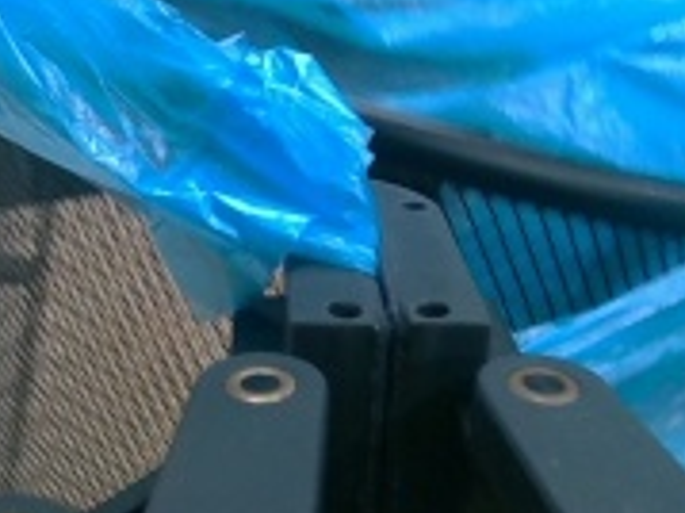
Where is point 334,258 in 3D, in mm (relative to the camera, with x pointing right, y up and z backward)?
(-1, 0, -96)

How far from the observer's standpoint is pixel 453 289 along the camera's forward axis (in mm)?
88

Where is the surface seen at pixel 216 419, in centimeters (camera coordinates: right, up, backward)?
(-1.0, -1.3, -6.8)

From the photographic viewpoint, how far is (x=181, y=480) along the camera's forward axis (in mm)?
61

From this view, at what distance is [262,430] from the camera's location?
6.7cm

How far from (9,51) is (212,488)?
0.087m

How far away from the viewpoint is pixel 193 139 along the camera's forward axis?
10.6 cm

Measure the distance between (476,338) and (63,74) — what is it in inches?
2.87

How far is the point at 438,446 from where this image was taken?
0.281 feet

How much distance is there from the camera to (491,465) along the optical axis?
0.234ft

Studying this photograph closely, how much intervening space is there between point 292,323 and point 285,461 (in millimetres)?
22

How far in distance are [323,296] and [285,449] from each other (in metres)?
0.026

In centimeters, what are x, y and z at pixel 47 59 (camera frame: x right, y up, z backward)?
(-4.4, 2.9, -11.9)

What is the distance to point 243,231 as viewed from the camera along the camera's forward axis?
0.098 metres

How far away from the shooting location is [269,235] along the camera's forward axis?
0.097 m

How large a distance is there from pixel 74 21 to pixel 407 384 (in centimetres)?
7.3

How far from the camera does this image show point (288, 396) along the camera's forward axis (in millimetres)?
72
